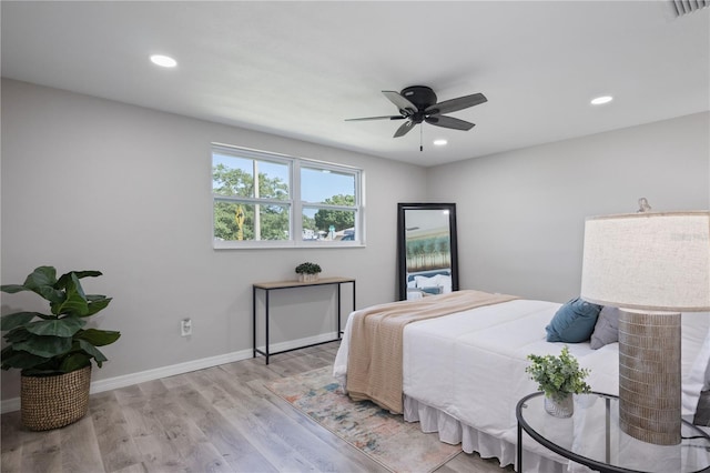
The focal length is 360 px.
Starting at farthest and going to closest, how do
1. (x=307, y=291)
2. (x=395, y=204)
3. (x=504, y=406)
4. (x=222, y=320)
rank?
(x=395, y=204), (x=307, y=291), (x=222, y=320), (x=504, y=406)

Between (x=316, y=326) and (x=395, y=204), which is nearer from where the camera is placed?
(x=316, y=326)

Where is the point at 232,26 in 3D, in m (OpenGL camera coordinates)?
(-0.71, 1.21, -2.08)

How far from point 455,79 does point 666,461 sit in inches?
98.7

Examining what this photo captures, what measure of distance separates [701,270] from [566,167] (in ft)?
13.1

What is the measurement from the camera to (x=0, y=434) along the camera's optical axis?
2375 mm

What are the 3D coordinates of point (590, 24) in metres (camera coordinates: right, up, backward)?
(1.36, 1.22, -2.09)

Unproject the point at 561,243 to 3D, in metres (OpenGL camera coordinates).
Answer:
(2.54, -0.09, -4.45)

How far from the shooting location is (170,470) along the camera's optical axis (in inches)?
79.5

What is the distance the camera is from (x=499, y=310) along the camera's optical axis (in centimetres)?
305

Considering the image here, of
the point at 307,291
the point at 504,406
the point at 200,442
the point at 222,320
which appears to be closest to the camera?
the point at 504,406

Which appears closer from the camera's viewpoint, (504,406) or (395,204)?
(504,406)

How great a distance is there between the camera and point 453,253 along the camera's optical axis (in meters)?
5.58

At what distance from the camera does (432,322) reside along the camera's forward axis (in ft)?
8.68

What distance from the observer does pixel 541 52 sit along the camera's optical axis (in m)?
2.40

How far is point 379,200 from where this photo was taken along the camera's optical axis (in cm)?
533

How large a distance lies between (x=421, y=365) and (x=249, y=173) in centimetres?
287

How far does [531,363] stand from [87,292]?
3407 mm

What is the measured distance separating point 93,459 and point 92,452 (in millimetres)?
88

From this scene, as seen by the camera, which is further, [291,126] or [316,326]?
[316,326]

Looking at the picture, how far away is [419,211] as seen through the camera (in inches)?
222

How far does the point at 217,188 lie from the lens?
12.8 ft

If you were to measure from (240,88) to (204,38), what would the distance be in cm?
72
